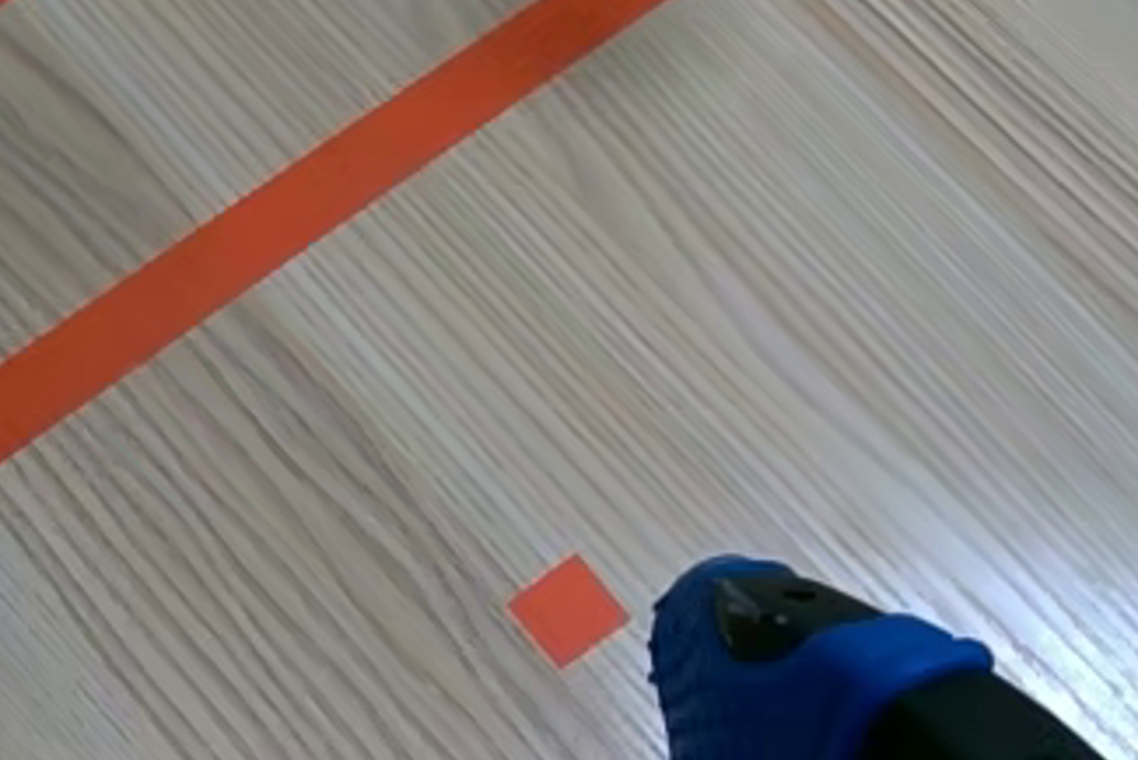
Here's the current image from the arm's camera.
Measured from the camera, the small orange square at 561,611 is 31 cm away.
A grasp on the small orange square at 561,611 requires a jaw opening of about 2 cm.
